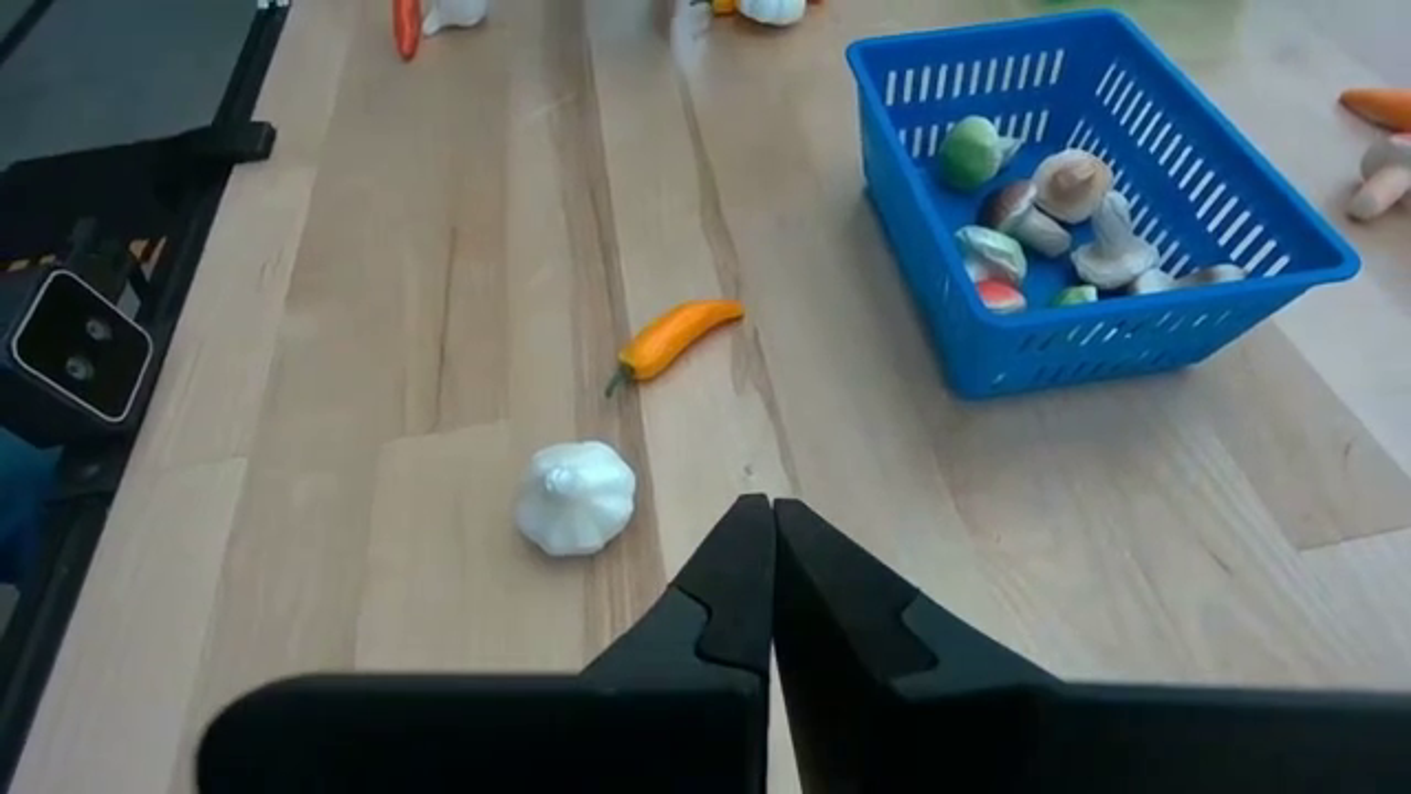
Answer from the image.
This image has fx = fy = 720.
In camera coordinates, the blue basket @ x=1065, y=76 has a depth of 11.7 inches.
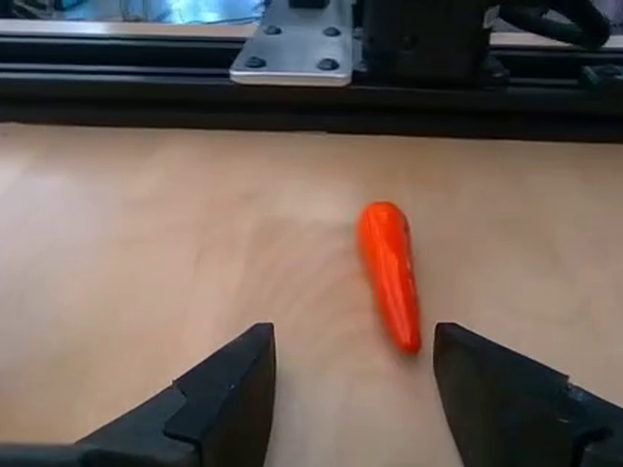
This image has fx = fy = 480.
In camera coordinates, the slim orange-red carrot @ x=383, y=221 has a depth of 5.6 inches.
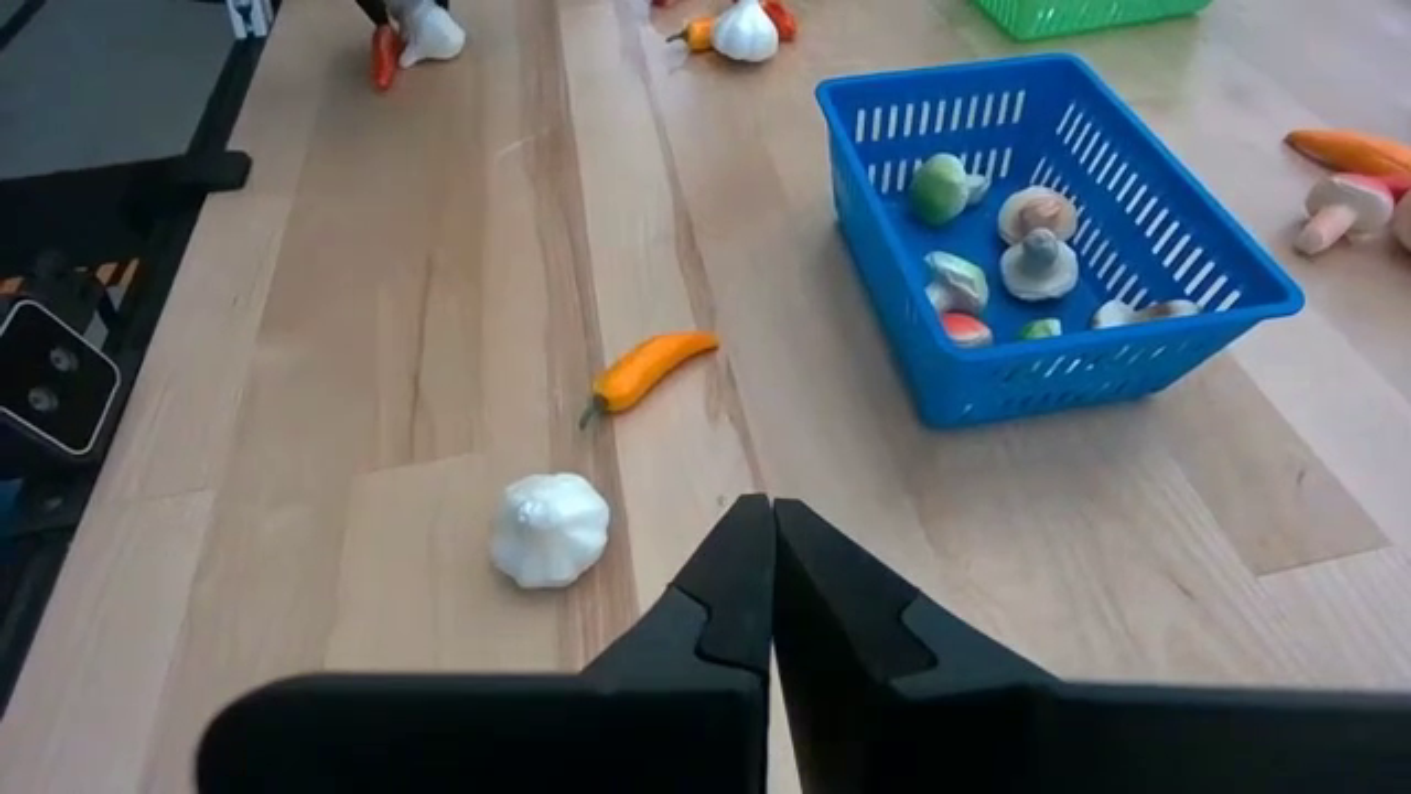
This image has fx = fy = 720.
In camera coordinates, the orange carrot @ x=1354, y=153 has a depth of 12.9 inches.
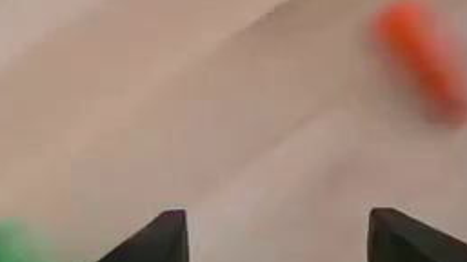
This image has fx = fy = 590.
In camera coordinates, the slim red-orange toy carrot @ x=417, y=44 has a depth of 9.1 inches.
